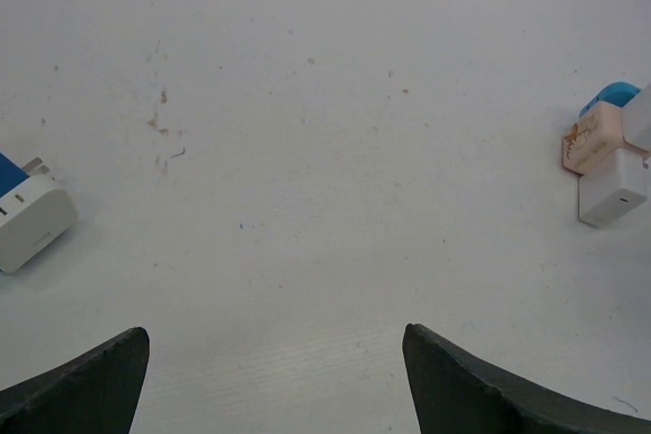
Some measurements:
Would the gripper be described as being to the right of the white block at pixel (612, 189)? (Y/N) N
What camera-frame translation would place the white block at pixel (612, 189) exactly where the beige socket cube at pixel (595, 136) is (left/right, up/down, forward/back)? left 0.9 cm, then up 5.4 cm, then forward 1.1 cm
